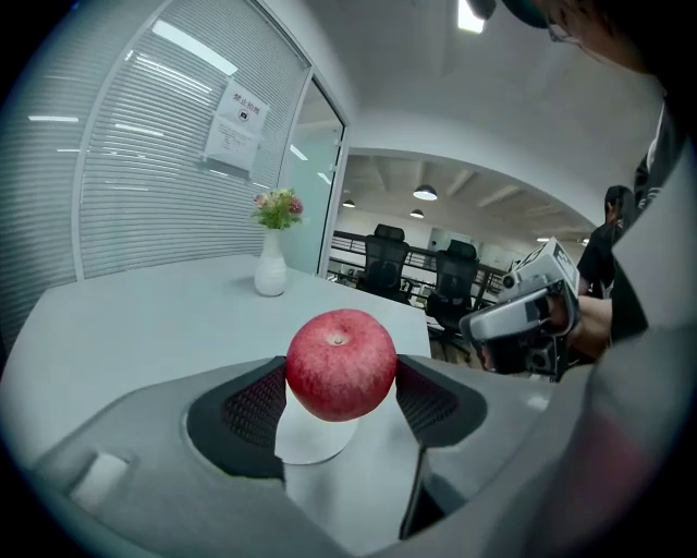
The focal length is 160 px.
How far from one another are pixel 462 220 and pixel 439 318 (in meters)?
3.866

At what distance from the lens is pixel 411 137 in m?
1.565

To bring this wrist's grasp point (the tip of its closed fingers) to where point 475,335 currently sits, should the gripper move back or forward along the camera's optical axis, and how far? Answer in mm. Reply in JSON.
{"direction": "forward", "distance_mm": 20}

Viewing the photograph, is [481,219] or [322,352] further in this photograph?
[481,219]

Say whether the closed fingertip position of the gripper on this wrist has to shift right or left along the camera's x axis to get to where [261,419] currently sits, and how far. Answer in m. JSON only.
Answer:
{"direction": "left", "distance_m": 0.047}

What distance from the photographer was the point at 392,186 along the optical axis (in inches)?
163.01

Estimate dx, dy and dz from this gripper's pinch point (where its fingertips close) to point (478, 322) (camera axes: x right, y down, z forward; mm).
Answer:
(116, -11, 18)

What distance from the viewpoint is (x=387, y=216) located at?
4316 mm

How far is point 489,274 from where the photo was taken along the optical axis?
1633mm

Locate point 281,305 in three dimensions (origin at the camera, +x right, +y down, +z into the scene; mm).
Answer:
(-184, 79, 438)

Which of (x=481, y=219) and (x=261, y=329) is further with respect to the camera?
(x=481, y=219)

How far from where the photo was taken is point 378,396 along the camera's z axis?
0.075m

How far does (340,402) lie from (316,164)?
1.948m

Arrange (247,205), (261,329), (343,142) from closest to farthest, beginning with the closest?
(261,329) → (247,205) → (343,142)

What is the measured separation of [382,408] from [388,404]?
12 mm

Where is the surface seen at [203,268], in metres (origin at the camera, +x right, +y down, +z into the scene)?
(-0.604, -0.037, 0.559)

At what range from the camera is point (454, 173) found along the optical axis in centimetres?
293.1

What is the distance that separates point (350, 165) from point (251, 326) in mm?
4670

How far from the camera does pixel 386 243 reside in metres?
1.795

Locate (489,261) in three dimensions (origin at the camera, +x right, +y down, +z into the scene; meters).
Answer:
(3.913, -0.452, 3.686)

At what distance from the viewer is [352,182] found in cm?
438.9

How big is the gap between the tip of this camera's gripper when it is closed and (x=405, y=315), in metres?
0.461

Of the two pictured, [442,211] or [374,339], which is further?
[442,211]

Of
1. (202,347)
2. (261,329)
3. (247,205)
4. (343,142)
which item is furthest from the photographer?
(343,142)

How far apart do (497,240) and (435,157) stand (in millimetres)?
3630

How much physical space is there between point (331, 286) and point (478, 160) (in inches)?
87.11

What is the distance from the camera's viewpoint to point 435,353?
5.013 ft
